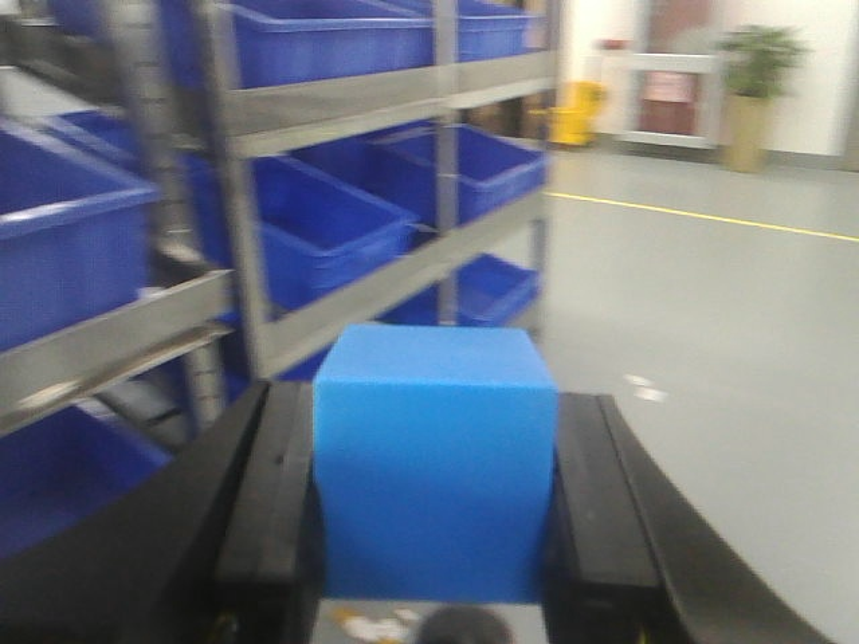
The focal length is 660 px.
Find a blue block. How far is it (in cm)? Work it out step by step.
Position in the image: (434, 419)
Edges: (315, 460), (552, 467)
Size in pixels = sqrt((552 - 315)**2 + (467 - 460)**2) = 237 px
Real size ~ 3.4 cm
Distance from the camera = focal length * real size / size in pixels = 660 * 3.4 / 237 = 9.5 cm
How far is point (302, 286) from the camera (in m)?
1.21
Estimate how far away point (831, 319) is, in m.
2.74
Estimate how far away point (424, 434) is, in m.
0.09
